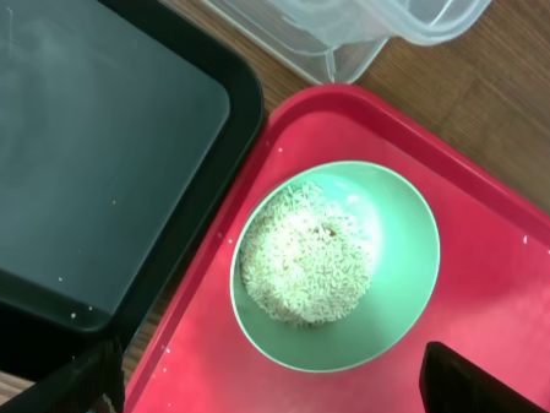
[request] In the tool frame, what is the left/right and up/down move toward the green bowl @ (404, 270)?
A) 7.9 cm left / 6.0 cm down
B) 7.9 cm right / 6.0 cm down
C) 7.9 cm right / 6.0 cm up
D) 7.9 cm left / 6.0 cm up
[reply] B)
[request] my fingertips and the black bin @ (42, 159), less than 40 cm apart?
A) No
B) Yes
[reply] B)
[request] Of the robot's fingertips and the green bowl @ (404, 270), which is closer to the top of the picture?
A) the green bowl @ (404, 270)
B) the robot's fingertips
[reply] A)
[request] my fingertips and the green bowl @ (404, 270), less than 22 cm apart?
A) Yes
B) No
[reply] A)
